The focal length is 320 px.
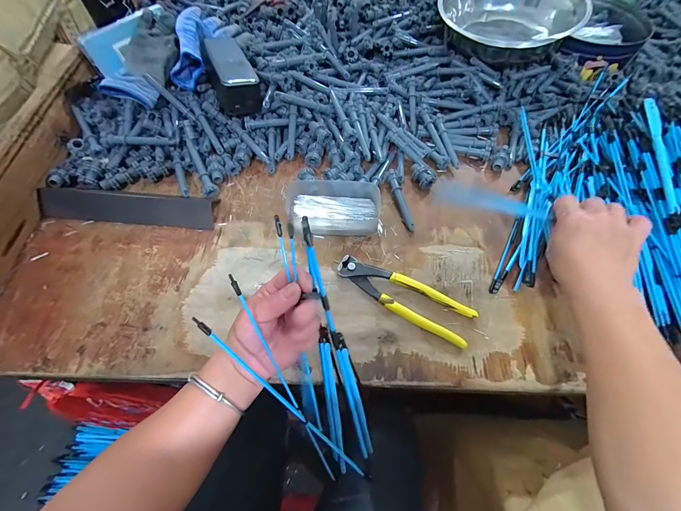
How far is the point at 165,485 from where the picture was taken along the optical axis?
10.57 inches

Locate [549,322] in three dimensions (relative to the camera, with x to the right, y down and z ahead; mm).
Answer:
(241, 77, 368)

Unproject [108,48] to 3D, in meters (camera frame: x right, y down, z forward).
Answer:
(-0.329, -0.295, 0.454)

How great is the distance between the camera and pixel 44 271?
38.8cm

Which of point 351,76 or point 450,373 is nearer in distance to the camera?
point 450,373

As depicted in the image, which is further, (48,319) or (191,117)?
(191,117)

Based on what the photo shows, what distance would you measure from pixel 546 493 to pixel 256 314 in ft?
1.11

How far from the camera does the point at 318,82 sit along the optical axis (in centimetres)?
51.6

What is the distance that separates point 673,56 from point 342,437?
35.47 inches

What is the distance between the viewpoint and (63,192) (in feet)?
1.45

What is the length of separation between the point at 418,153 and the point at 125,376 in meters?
0.46

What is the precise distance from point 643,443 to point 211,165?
1.703 feet

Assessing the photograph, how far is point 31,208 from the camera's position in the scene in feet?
1.37

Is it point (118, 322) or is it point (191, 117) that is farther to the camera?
point (191, 117)

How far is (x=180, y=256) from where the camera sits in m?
0.40

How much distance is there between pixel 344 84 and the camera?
1.753 feet

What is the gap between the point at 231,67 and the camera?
46.1cm

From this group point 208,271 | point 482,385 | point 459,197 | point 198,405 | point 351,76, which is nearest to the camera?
point 198,405

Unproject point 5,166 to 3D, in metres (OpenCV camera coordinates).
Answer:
(-0.399, -0.106, 0.381)

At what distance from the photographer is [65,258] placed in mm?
402

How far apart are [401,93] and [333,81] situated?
0.376 ft

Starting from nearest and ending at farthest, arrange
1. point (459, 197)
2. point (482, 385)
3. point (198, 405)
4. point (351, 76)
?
point (198, 405)
point (482, 385)
point (459, 197)
point (351, 76)

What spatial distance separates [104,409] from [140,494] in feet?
1.20
